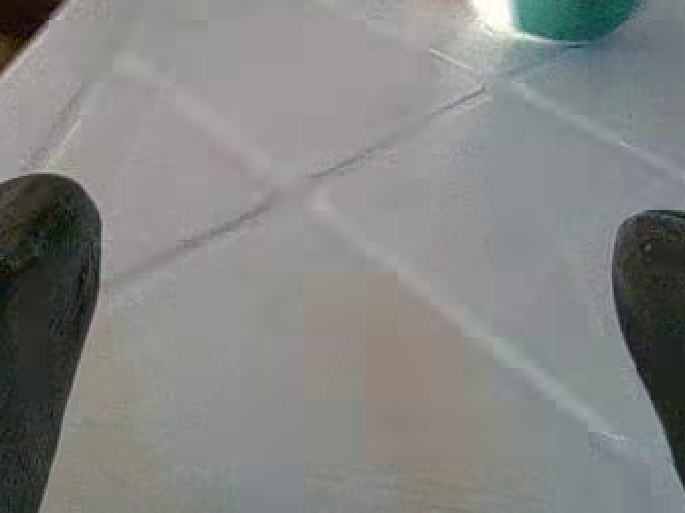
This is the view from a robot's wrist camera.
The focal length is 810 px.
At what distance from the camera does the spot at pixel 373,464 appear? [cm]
14.5 cm
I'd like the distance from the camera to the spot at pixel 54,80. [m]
0.251 m
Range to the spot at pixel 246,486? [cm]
13.7 cm
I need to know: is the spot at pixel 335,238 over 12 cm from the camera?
yes
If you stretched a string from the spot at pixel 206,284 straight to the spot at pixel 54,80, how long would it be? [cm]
11.5 cm
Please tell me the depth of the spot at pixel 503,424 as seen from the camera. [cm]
15.7 cm
